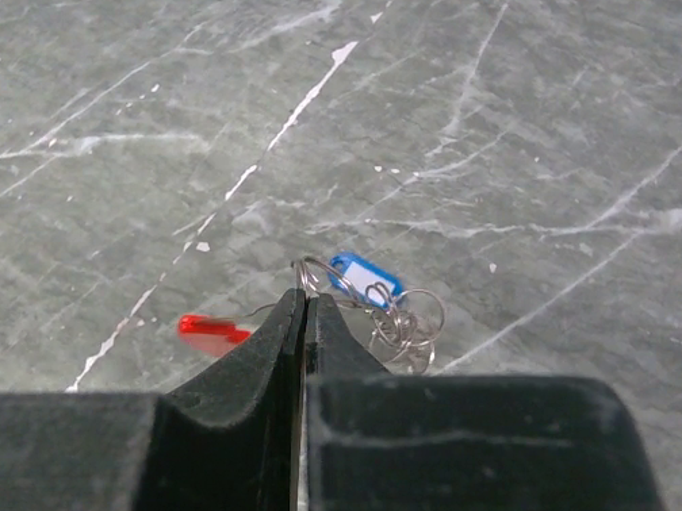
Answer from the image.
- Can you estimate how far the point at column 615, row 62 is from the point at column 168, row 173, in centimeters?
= 30.1
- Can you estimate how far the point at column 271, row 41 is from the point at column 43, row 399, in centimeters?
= 37.8
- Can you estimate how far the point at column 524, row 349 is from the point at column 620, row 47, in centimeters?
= 20.8
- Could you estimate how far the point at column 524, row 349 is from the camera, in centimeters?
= 29.8
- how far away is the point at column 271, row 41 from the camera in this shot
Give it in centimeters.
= 37.4
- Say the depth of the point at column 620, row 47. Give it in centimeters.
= 34.2
